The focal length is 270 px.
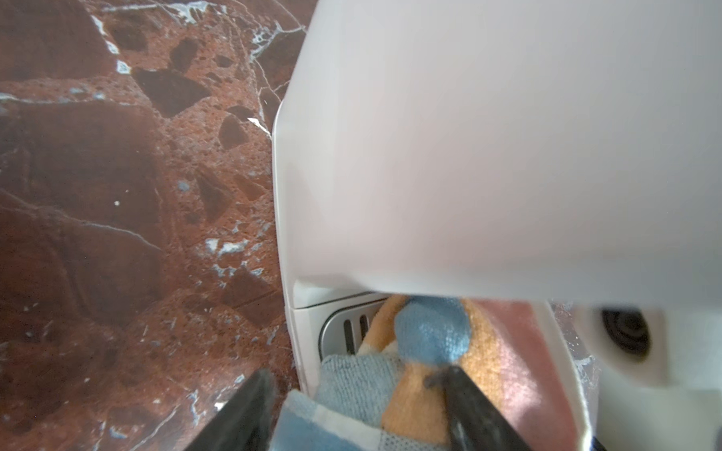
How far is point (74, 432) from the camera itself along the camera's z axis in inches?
4.14

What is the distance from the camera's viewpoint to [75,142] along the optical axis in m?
0.118

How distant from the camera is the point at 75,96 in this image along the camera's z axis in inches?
4.74

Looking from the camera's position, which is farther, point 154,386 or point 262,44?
point 262,44

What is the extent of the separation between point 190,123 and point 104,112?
0.034 m

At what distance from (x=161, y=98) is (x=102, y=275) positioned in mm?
83

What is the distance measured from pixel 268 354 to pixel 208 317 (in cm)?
3.5

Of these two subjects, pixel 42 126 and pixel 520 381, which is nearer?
pixel 520 381

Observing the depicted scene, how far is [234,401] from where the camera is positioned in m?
0.076

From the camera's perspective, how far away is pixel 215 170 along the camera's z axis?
14.1 centimetres

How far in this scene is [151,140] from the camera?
0.131m

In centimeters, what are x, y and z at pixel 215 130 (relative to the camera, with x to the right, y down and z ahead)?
(-7.8, -4.7, 14.4)

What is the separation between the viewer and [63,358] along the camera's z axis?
0.350 ft

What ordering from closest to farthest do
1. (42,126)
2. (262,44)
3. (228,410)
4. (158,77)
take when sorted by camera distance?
(228,410), (42,126), (158,77), (262,44)

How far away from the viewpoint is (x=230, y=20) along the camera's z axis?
155 millimetres

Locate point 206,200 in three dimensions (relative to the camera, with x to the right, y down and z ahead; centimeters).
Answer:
(-7.9, -1.2, 13.7)

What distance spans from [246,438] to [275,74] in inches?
6.61
